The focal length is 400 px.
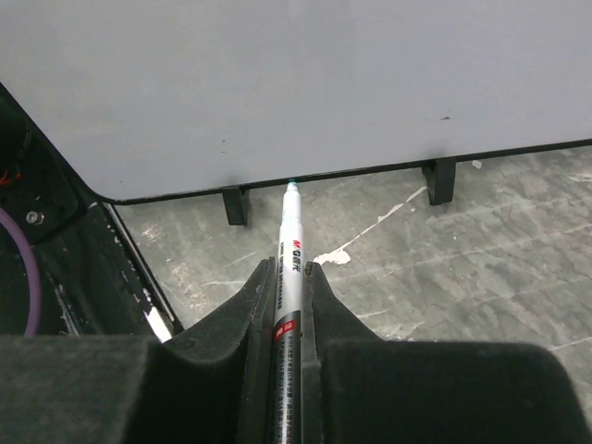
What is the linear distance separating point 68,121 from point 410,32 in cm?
21.3

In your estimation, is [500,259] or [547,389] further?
[500,259]

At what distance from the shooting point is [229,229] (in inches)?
12.61

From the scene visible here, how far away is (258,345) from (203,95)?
0.19 meters

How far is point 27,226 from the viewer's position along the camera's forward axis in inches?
13.25

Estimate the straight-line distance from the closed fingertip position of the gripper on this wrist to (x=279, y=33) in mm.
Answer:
135

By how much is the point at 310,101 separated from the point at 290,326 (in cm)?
16.3

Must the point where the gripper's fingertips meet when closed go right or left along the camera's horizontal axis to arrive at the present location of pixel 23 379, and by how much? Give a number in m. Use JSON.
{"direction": "left", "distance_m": 0.021}

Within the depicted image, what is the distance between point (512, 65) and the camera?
0.23 m

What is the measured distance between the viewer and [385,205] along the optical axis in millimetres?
305

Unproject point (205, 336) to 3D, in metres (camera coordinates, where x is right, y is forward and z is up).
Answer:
(-0.018, 0.080, -0.023)

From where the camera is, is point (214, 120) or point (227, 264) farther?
point (227, 264)

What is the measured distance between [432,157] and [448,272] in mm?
83

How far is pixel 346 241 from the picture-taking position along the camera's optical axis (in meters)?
0.30

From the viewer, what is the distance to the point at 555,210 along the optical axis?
0.28m

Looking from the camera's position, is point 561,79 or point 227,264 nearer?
point 561,79

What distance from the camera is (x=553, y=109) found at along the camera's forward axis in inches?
9.82

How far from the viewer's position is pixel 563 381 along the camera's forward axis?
3.2 centimetres

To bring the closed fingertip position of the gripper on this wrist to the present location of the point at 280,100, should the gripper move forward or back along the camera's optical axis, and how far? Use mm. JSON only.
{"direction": "forward", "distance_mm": 95}

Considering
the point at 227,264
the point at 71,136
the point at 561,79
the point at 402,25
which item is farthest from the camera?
the point at 227,264

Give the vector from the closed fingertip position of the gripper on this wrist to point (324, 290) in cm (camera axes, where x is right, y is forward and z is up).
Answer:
(0.9, -3.7, -0.1)

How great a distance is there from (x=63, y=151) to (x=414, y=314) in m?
0.27

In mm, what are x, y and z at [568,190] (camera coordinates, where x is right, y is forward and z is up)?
(200, 286, 23)

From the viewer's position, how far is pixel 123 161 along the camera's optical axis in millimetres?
282

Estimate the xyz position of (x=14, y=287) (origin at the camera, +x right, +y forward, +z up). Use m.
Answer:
(-0.229, 0.331, -0.053)

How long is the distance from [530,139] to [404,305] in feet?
0.47

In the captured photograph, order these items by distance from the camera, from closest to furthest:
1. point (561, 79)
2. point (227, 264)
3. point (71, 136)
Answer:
point (561, 79) → point (71, 136) → point (227, 264)
